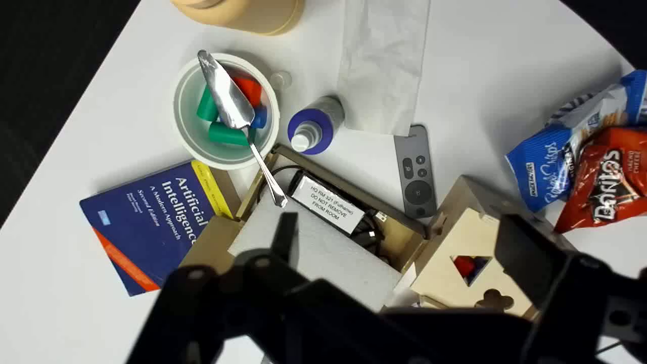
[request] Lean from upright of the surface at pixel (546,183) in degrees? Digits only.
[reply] 84
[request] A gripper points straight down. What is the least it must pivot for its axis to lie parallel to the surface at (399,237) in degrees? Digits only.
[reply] 87
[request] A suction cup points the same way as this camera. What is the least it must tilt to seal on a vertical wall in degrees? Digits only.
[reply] 70
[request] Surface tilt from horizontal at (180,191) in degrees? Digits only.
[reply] 1
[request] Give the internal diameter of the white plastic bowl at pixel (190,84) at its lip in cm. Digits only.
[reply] 13.9
